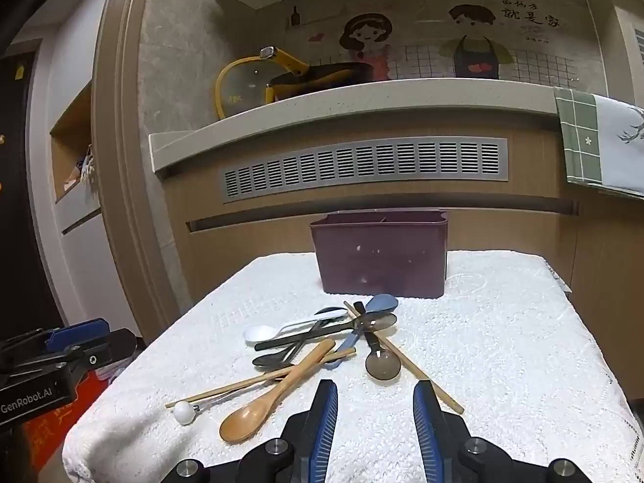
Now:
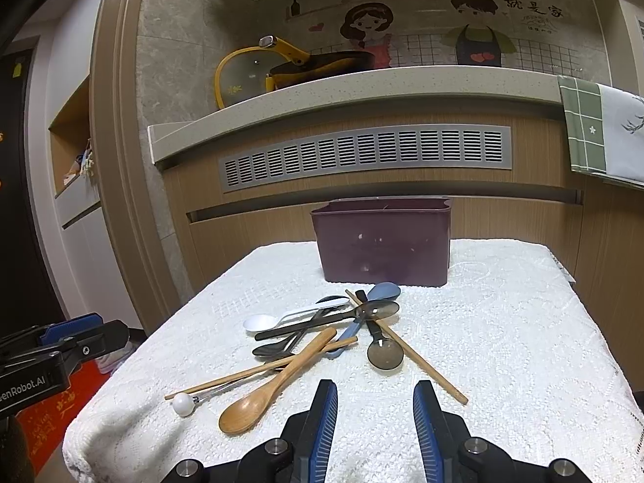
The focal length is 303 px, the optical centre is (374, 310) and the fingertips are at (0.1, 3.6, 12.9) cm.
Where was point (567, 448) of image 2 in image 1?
[560, 455]
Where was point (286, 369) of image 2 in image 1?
[285, 379]
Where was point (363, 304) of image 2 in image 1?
[361, 315]
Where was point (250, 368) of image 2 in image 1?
[250, 378]
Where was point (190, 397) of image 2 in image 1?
[191, 405]
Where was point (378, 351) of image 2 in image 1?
[376, 362]
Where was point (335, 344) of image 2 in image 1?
[333, 355]
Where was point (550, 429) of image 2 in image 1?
[544, 437]
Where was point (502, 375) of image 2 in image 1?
[497, 385]
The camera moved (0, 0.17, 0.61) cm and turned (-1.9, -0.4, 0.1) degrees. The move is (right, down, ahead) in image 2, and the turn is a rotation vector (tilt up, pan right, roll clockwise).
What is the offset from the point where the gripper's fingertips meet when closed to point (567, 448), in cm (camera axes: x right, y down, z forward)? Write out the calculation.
In image 1: (560, 455)
Lens distortion: too large to triangulate
Estimated depth ≈ 16.7 cm
Right of the camera ≈ 13.7 cm
Down from the camera ≈ 9.8 cm
From the fingertips = (right, down, depth) − fingertips = (13.7, 9.8, 16.7) − (0.1, 3.6, 12.9) = (13.6, 6.2, 3.8) cm
Would the fingertips close on that exact spot? no
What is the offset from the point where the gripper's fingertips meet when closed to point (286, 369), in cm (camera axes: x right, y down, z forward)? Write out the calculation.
In image 1: (285, 379)
Lens distortion: small
With the camera's turn undone = (285, 379) rotated by (1.9, 0.4, -0.1) degrees = (288, 369)
Parallax in x = 288 − 286 = 2 px, too small to triangulate
Estimated depth ≈ 25.7 cm
Right of the camera ≈ -7.8 cm
Down from the camera ≈ 5.2 cm
From the fingertips = (right, down, depth) − fingertips = (-7.8, 5.2, 25.7) − (0.1, 3.6, 12.9) = (-7.9, 1.6, 12.8) cm
Would the fingertips close on that exact spot? no
